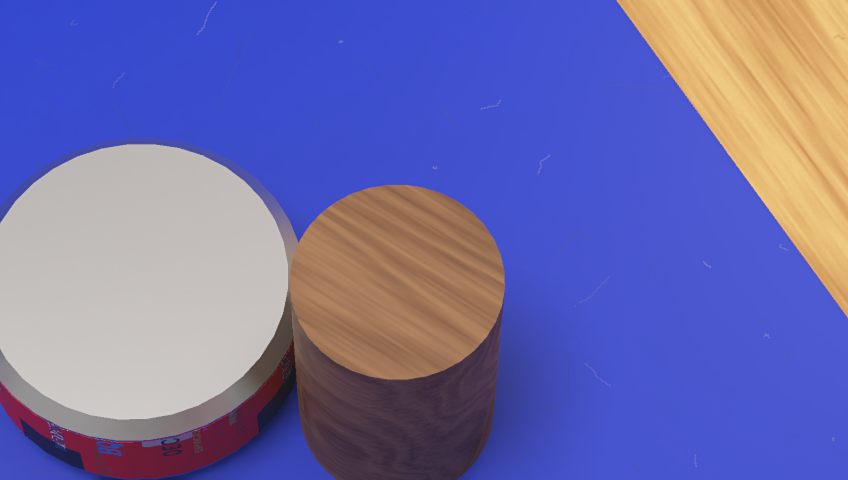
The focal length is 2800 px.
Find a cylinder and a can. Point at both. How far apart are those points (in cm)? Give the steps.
Cylinder: at (396, 335), depth: about 65.5 cm
Can: at (144, 308), depth: about 70.5 cm
Offset across the image: about 6.4 cm
Depth offset = 70.5 - 65.5 = 5.0 cm
Total distance = sqrt(offset across the image^2 + depth offset^2) = sqrt(6.4^2 + 5.0^2) = 8.1 cm
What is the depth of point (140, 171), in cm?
72.2
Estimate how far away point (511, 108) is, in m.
0.77
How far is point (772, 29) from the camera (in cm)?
78.3
